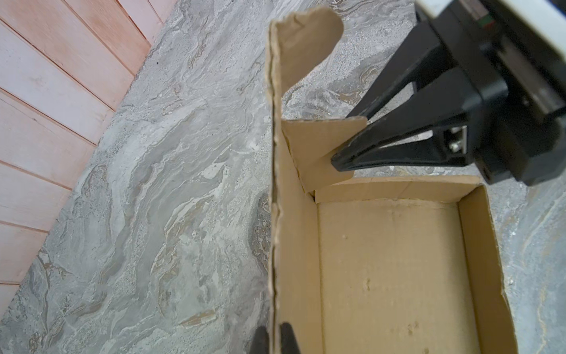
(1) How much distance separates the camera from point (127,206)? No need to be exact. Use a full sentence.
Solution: The image puts point (127,206) at a depth of 390 mm.
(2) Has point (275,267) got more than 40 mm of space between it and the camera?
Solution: Yes
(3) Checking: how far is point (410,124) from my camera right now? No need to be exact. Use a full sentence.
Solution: Point (410,124) appears at a camera distance of 137 mm.
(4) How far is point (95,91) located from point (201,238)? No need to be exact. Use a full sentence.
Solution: The distance from point (95,91) to point (201,238) is 291 mm.
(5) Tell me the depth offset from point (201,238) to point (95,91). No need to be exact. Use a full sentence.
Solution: The extra depth of point (95,91) over point (201,238) is 68 mm.
